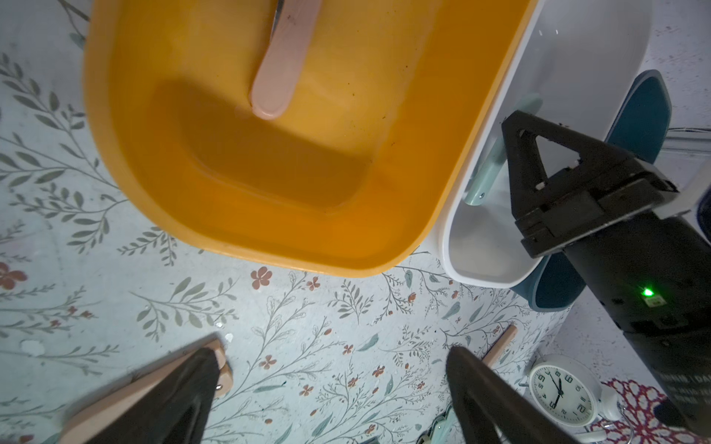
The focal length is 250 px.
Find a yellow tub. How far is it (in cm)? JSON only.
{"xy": [317, 190], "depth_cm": 18.0}
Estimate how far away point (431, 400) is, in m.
0.368
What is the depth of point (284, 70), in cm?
13.8
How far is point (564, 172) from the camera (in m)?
0.168
